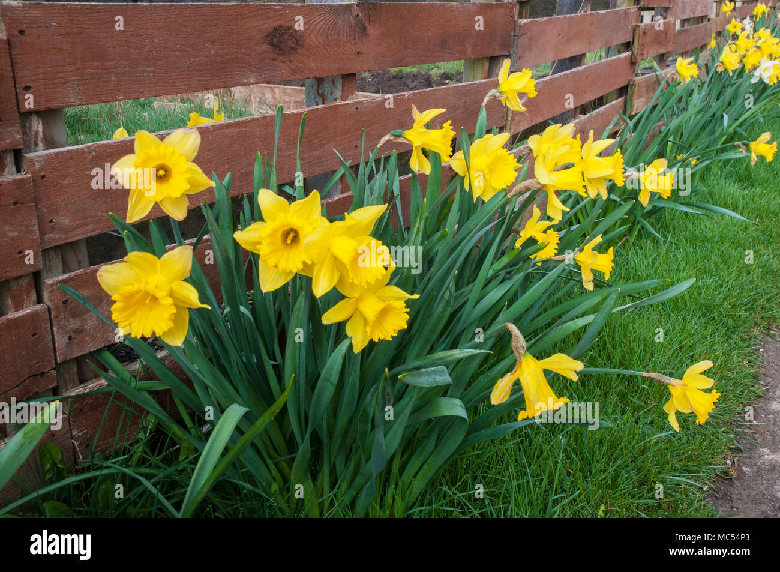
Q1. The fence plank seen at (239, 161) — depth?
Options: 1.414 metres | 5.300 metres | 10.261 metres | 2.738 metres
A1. 1.414 metres

